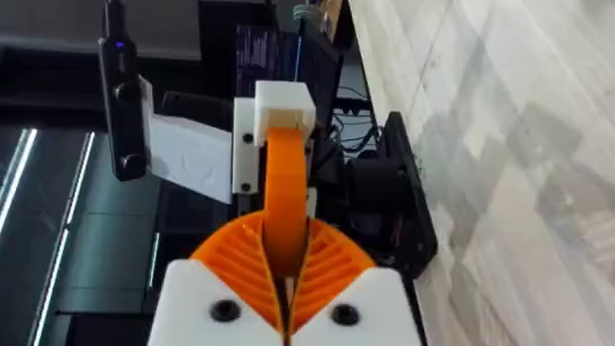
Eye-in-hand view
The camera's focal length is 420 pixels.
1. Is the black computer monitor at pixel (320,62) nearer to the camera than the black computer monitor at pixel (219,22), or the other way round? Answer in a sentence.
That's the black computer monitor at pixel (320,62).
